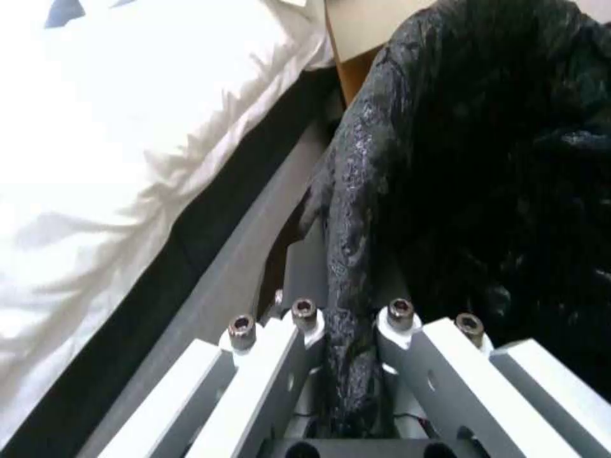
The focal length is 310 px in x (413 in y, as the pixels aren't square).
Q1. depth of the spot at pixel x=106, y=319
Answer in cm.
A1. 42.0 cm

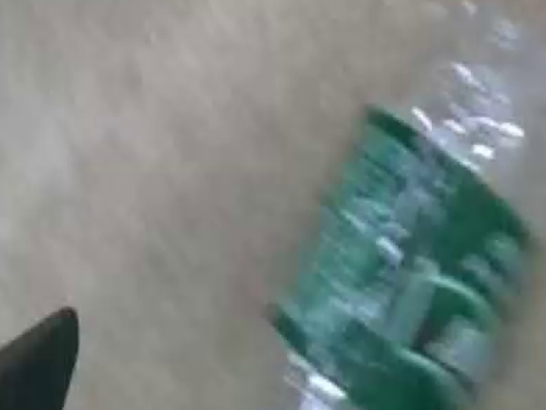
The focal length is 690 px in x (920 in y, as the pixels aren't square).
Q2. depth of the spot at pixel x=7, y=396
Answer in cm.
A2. 10.0 cm

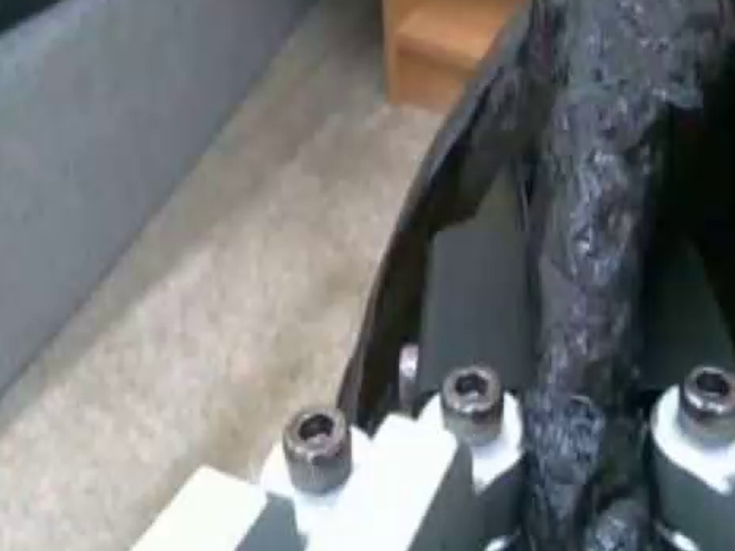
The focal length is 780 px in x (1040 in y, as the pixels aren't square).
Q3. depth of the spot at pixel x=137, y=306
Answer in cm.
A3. 66.9 cm

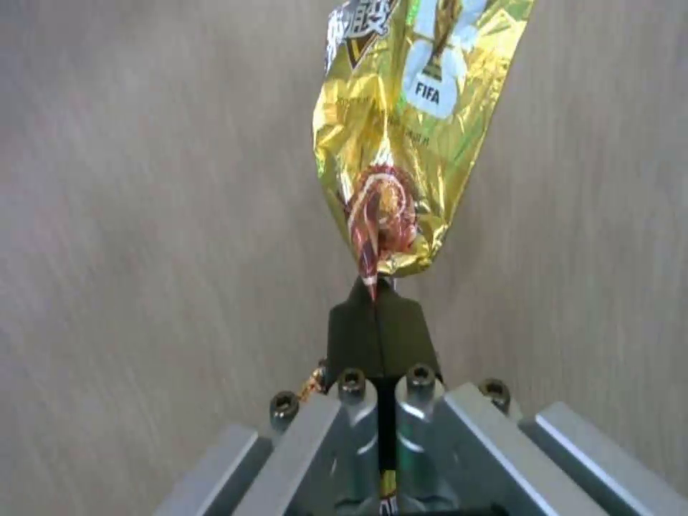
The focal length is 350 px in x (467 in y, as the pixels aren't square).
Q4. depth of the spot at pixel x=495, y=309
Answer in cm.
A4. 20.4 cm

